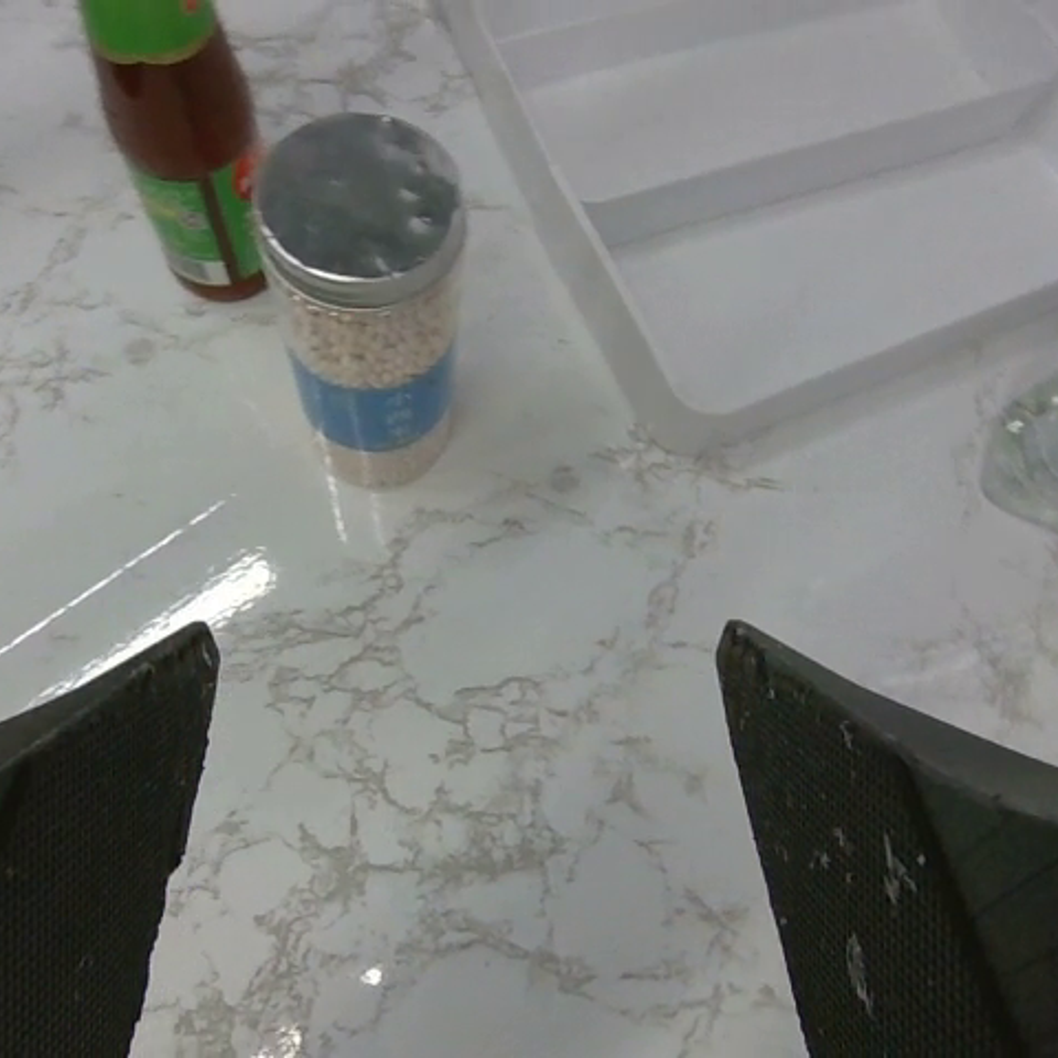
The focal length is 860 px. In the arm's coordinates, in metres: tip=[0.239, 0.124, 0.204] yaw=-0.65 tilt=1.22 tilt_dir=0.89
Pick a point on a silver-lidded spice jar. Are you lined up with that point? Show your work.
Silver-lidded spice jar: at (358, 199)
Where the gripper would land, going straight down: (434, 759)
Error right in the image ≈ -0.025 m
Error up in the image ≈ 0.132 m
Image right, in the arm's axes = (cos(yaw), sin(yaw)) = (cos(-0.65), sin(-0.65)) = (0.796, -0.605)
Image up, in the arm's axes = (-sin(yaw), cos(yaw)) = (0.605, 0.796)
Move = error right · image right + error up · image up = -0.025 · (0.796, -0.605) + 0.132 · (0.605, 0.796) = (0.060, 0.120) m
Goal = tip + move = (0.239, 0.124) + (0.060, 0.120) = (0.299, 0.244) m
Length of the move = √(0.060² + 0.120²) = 0.134 m
Lined up (within 0.02 m)? 0.134 ≥ 0.02, so no
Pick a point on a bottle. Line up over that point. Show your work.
Bottle: at (177, 100)
Where the gripper would land, going straight down: (434, 759)
Error right in the image ≈ -0.090 m
Error up in the image ≈ 0.201 m
Image right, in the arm's axes = (cos(yaw), sin(yaw)) = (cos(-0.65), sin(-0.65)) = (0.796, -0.605)
Image up, in the arm's axes = (-sin(yaw), cos(yaw)) = (0.605, 0.796)
Move = error right · image right + error up · image up = -0.090 · (0.796, -0.605) + 0.201 · (0.605, 0.796) = (0.050, 0.214) m
Goal = tip + move = (0.239, 0.124) + (0.050, 0.214) = (0.289, 0.338) m
Length of the move = √(0.050² + 0.214²) = 0.220 m
Lined up before the move (within 0.02 m)? 0.220 ≥ 0.02, so no
